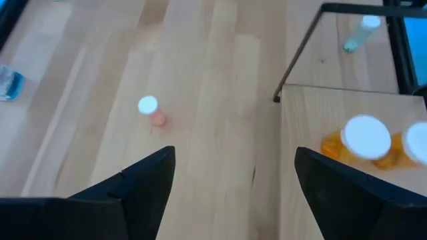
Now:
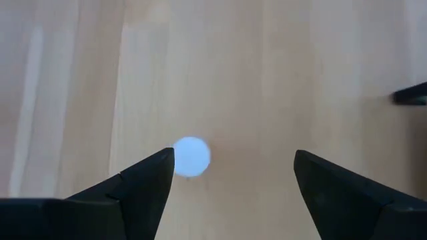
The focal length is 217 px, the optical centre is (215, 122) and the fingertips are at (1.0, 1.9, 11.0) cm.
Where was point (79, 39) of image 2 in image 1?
[103, 58]
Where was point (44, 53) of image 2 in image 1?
[82, 64]
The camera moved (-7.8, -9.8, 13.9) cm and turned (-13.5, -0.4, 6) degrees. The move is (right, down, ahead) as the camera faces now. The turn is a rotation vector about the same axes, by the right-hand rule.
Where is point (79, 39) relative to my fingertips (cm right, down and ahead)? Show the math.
In image 1: (103, 58)
Lens distortion: small
With the camera's turn undone = (103, 58) rotated by (13.5, 0.4, -6) degrees = (85, 11)
Shift in y = 11 − 39 = -28 px
Pixels from centre = 11 − 122 = -111 px
Depth = (focal length × move down − pixels from centre × move ahead) / shift = (217 × (-9.8) − (-111) × 13.9) / (-28) = (-2126.6 − (-1542.9)) / (-28) = -583.7 / (-28) = 20.8 cm
Right of the camera ≈ -13.2 cm
Down from the camera ≈ -8.1 cm
Offset = (right, down, depth) − fingertips = (-13.2, -8.1, 20.8) − (1.0, 1.9, 11.0) = (-14.2, -10.0, 9.8) cm
Between the fingers? no
